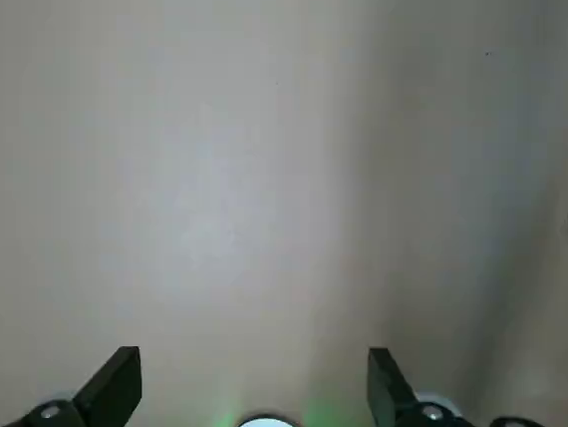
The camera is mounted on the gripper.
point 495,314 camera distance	64.6 cm
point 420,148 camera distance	58.6 cm
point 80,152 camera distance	59.5 cm
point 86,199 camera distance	61.2 cm
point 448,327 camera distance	65.3 cm
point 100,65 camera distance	56.6 cm
